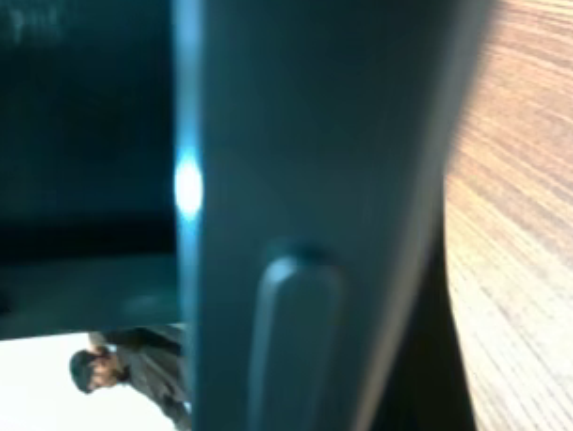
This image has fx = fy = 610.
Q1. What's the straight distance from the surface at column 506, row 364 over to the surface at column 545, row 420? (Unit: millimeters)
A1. 31 mm

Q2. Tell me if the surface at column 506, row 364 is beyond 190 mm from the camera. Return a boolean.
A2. true

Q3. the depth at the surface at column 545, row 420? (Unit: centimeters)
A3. 24.1 cm

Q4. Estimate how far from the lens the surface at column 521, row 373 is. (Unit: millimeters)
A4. 257 mm

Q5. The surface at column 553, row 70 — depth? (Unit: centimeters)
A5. 24.5 cm

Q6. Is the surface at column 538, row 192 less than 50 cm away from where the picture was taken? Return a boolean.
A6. true

